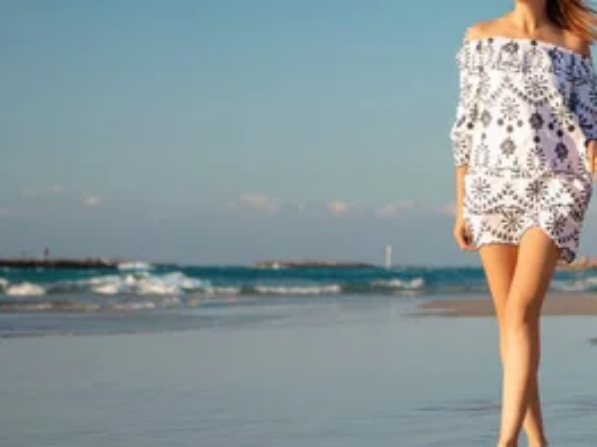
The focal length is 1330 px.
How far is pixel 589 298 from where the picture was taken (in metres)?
33.9

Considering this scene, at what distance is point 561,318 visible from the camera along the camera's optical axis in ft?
70.5

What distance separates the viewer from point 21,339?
17.0m

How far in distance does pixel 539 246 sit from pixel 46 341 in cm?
1169

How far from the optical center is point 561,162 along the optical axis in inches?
215

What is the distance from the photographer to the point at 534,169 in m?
5.44

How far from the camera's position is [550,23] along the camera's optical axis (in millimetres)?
5608

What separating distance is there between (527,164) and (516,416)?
1036 mm

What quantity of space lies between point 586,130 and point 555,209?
37 centimetres

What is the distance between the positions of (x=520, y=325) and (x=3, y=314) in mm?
22440

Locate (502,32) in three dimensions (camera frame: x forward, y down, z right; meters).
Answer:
(5.57, -0.81, 0.86)

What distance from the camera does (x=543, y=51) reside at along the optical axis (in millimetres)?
5462

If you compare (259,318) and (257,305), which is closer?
(259,318)

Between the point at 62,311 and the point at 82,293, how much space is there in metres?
14.8

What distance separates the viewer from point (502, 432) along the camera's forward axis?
5.18 meters

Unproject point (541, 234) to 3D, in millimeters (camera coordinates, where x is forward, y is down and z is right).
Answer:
(5409, 46, 1001)

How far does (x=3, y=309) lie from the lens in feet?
96.4

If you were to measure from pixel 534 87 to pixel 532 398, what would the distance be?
4.24 feet

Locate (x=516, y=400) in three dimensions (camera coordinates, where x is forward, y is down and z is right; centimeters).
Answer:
(533, 72, 88)
